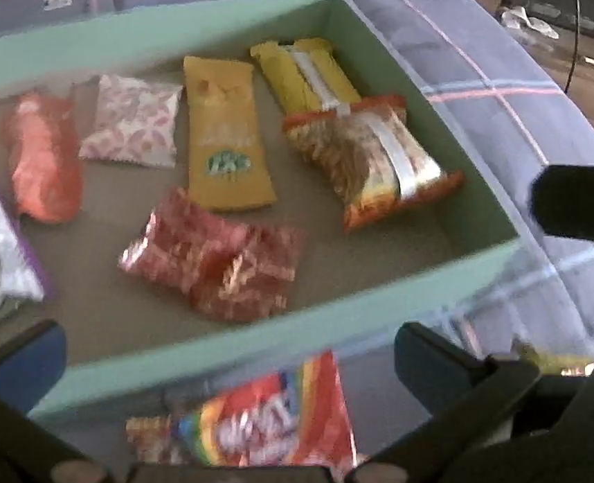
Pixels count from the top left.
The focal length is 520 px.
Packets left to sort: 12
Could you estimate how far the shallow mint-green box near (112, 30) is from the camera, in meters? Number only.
0.319
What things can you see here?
There is a shallow open box holding several colourful packets, more packets outside it, and dark gripper parts at the edges.
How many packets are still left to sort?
There are 12 packets left to sort.
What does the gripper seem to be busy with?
It seems to be moving small packets into or out of an open box.
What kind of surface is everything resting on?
It all rests on a bluish-grey plaid cloth.
